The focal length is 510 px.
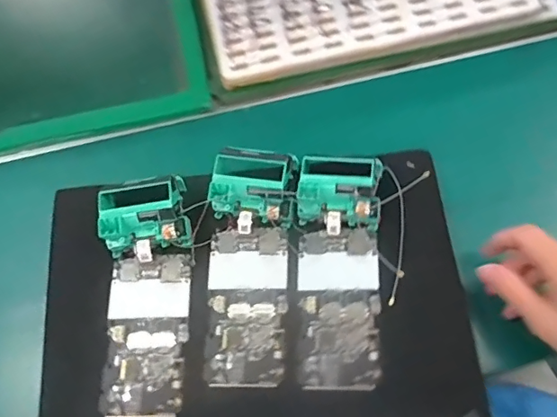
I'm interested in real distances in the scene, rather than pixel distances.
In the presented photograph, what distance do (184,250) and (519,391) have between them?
0.353 metres

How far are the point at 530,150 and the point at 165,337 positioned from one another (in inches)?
19.88

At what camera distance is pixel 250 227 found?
1.439 ft

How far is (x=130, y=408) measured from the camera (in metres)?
0.408

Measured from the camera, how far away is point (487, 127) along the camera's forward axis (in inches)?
26.14

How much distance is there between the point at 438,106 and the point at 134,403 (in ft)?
1.735

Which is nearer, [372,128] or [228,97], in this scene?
[228,97]

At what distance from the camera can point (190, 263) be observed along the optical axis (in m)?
0.449

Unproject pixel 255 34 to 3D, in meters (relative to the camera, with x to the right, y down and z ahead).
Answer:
(-0.023, -0.170, 0.499)

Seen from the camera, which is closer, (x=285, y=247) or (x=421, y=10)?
(x=285, y=247)

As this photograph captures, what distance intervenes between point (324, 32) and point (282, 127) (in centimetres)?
23.7

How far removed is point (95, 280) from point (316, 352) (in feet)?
0.643

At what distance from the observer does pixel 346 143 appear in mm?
742

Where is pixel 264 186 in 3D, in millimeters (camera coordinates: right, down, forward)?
(-12, -19, 430)

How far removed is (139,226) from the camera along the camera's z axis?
1.442 ft

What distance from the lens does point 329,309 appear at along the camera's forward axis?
0.412 meters

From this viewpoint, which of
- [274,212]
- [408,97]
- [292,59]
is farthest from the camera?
[408,97]

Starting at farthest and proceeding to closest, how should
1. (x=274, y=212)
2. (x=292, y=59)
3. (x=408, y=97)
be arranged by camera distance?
(x=408, y=97) > (x=292, y=59) > (x=274, y=212)

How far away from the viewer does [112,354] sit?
425 millimetres

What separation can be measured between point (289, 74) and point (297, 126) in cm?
22.7

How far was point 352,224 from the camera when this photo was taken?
0.429 meters

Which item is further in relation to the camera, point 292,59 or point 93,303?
point 292,59

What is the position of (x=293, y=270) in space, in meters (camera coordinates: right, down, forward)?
(0.013, 0.052, 0.432)
